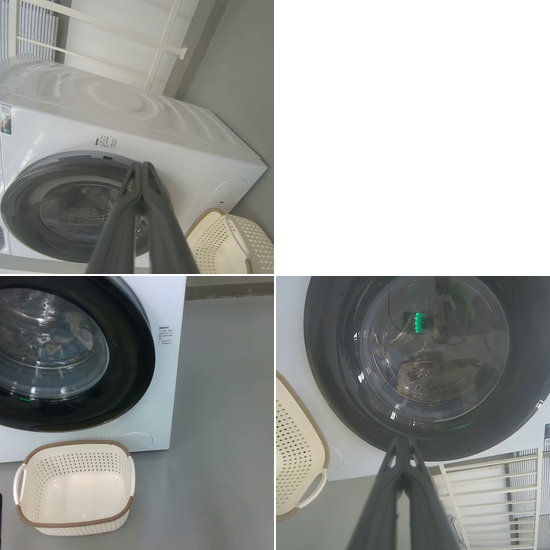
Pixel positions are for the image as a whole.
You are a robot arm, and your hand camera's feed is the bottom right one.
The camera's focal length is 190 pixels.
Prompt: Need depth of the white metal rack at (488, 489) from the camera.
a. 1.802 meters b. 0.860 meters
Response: a.

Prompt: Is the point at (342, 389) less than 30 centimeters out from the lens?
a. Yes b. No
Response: b.

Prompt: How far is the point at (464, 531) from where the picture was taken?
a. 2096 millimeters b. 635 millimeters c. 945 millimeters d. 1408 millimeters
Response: a.

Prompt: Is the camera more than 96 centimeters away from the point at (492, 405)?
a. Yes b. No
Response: b.

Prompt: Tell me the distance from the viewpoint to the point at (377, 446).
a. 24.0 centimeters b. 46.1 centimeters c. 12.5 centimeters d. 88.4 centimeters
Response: b.

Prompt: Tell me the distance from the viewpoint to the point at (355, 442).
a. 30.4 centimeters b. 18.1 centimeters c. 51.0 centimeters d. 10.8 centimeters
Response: c.

